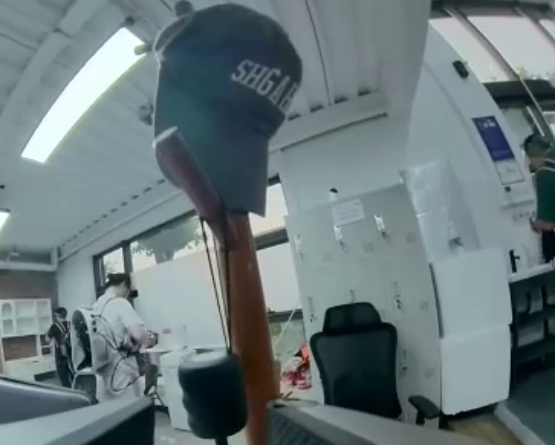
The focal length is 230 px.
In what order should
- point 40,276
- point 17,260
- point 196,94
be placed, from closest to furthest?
point 196,94 → point 17,260 → point 40,276

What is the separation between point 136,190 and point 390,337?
310.3 centimetres

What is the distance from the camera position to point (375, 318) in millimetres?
1323

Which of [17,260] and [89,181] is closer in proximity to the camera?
[89,181]

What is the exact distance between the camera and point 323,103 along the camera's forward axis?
7.608 ft

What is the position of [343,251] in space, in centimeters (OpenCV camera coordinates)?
(46.1, 18.9, 165.7)

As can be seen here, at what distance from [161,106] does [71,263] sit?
5105mm

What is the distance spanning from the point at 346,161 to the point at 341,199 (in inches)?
27.90

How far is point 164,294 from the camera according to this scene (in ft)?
9.387

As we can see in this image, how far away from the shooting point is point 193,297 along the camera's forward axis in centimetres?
274.5

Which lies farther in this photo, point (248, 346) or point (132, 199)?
point (132, 199)

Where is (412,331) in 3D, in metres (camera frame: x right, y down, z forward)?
(0.934, 0.651, 1.408)

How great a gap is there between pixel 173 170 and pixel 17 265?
16.955 feet

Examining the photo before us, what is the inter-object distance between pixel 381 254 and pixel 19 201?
12.489 ft

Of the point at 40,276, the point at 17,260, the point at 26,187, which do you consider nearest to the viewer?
the point at 26,187

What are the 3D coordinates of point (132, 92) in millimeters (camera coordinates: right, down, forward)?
(-1010, -1067, 1512)

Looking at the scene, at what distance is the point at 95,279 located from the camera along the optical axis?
315.6cm

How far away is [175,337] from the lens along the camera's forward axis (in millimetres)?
1998

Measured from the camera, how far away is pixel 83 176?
6.720ft

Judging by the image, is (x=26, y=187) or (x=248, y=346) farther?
(x=26, y=187)

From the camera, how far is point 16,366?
5.743 feet

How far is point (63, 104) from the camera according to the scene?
0.970 meters

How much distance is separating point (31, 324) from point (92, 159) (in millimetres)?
3648
